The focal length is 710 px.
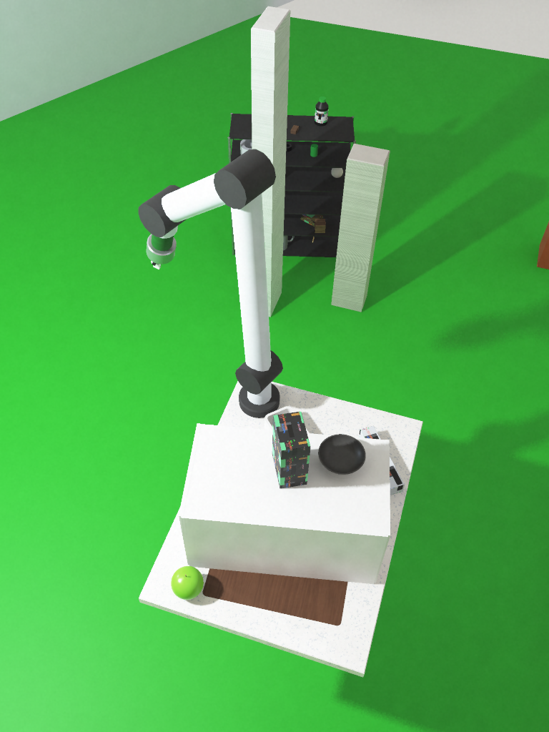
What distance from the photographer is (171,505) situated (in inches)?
108.37

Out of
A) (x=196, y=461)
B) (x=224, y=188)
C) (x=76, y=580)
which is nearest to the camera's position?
(x=224, y=188)

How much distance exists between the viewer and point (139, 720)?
2.264 meters

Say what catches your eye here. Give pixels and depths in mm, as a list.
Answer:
- box (290, 449): 1550 mm

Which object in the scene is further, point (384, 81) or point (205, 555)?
point (384, 81)

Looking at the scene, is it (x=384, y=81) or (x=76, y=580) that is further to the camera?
(x=384, y=81)

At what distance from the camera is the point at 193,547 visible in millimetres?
1737

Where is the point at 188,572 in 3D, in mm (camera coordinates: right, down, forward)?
(-210, 504, 1738)

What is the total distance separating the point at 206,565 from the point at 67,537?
1.053m

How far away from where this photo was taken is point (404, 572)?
259.2cm

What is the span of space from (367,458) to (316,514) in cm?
20.0

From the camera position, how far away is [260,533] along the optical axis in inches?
64.74

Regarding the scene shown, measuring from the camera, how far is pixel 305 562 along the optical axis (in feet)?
5.707

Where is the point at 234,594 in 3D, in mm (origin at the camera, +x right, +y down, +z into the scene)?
(-99, 571, 1779)

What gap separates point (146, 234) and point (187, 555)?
7.715 feet

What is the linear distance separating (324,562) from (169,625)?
0.966 m

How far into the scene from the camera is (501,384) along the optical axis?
3.158 metres

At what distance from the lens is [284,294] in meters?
3.500
